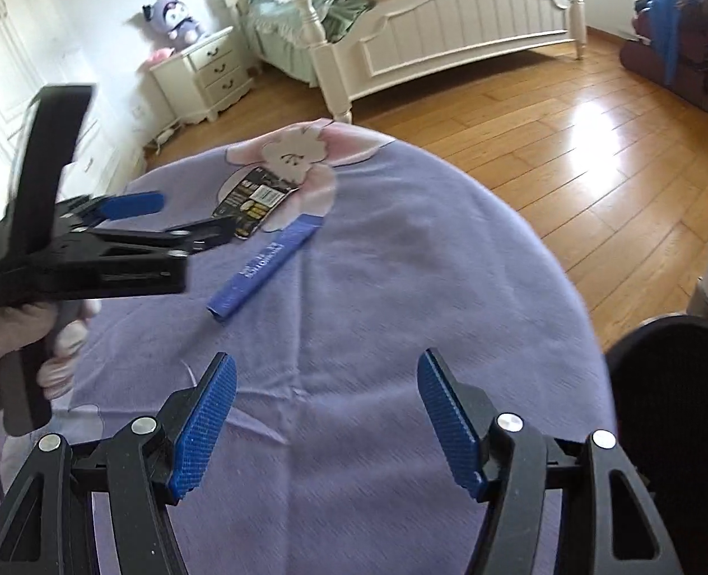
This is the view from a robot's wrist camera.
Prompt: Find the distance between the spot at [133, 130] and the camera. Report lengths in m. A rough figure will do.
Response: 1.91 metres, roughly.

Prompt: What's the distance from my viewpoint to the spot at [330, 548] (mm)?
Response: The camera is 106 millimetres from the spot at [330, 548].

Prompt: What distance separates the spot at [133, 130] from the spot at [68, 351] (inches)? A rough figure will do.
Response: They're about 100 inches apart.

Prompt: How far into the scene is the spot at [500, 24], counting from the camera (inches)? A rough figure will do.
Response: 49 inches.

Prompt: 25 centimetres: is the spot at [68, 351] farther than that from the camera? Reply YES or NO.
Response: NO

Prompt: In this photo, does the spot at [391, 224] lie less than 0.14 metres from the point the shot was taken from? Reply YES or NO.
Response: NO

